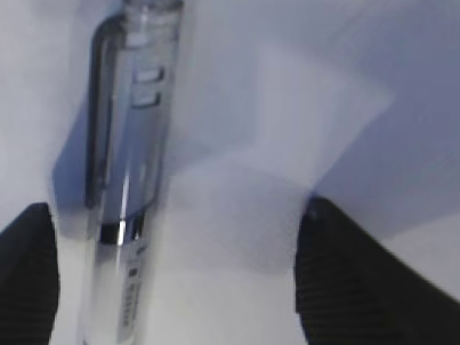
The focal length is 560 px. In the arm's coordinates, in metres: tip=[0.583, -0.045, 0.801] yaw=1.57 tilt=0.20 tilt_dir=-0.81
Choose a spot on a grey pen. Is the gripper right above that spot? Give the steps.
Grey pen: pixel (136, 41)
Where the gripper would land: (173, 212)
Gap right in the image ≈ -0.006 m
Gap up in the image ≈ 0.042 m
Image right, in the arm's axes = (cos(yaw), sin(yaw)) = (cos(1.57), sin(1.57)) = (0.001, 1.000)
Image up, in the arm's axes = (-sin(yaw), cos(yaw)) = (-1.000, 0.001)
Move = gap right * image right + gap up * image up = -0.006 * (0.001, 1.000) + 0.042 * (-1.000, 0.001) = (-0.042, -0.006) m
New position = tip + move = (0.583, -0.045) + (-0.042, -0.006) = (0.541, -0.051) m
Distance to move = sqrt((-0.042)^2 + (-0.006)^2) = 0.042 m
Lined up (within 0.02 m)? 0.042 >= 0.02, so no
